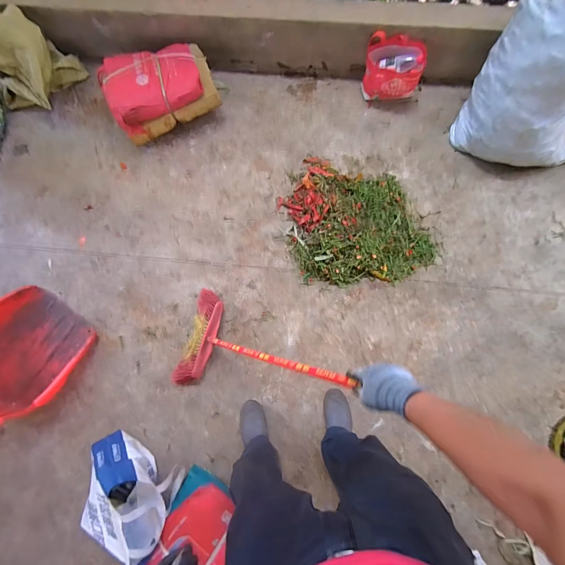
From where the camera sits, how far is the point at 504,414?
1.163 metres

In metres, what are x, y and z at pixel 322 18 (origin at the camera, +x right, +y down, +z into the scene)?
(0.157, -1.043, 1.253)

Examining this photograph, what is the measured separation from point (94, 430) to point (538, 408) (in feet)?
5.406

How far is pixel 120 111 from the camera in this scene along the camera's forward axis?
1228mm

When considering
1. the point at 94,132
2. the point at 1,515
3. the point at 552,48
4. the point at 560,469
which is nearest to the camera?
the point at 560,469

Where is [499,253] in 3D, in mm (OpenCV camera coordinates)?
(882, -117, 1286)

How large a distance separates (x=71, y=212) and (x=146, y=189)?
13.09 inches

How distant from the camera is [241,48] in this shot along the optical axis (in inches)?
53.31

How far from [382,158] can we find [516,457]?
127.0 centimetres

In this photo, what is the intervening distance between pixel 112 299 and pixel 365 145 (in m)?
1.245

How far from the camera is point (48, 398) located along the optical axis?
1.113 meters

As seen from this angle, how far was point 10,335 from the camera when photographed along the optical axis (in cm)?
121.0

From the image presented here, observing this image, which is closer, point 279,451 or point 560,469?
point 560,469

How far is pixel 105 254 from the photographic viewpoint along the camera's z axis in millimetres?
1312

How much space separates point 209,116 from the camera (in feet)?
4.632

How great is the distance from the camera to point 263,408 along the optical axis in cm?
120.0

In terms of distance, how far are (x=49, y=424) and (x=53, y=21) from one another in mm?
1603

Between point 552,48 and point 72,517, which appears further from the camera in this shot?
point 72,517

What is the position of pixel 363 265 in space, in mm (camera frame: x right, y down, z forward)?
(318, -68, 1241)

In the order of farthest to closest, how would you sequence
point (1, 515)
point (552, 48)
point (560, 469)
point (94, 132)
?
point (94, 132) → point (1, 515) → point (552, 48) → point (560, 469)

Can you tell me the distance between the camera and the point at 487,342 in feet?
4.036

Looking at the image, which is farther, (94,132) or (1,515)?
(94,132)

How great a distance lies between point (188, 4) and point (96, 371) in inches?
57.89
